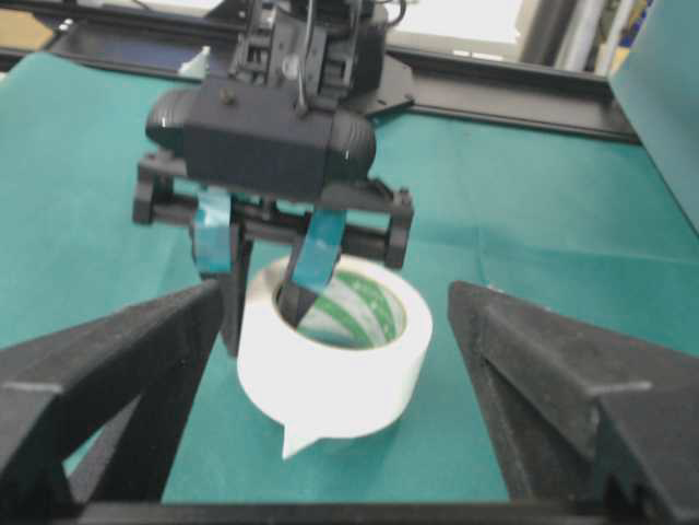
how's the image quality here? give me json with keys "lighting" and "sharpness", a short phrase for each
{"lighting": "bright and fairly even", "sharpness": "a bit soft and blurry"}
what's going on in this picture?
a black robot gripper with blue tape on its fingers is at a roll of white tape on a green surface, seen from between the dark jaws of another gripper.
Give an estimate of the distance between the duct tape at (333, 366) and the spot at pixel (353, 39). Report lengths in cm.
From the duct tape at (333, 366) to the spot at pixel (353, 39) it is 15.8 cm.
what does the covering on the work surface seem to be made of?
some kind of cloth or fabric
What is the distance between the spot at pixel (573, 123) and the spot at pixel (601, 405), measured point to point, in cm?
The spot at pixel (573, 123) and the spot at pixel (601, 405) are 78.4 cm apart.
Is the spot at pixel (257, 154) nearer than 60 cm to the camera or not? Write 1 for yes and 0 for no.
1
nearer the camera? the duct tape at (333, 366) or the spot at pixel (601, 405)
Out of the duct tape at (333, 366) and the spot at pixel (601, 405), closest to the camera is the spot at pixel (601, 405).
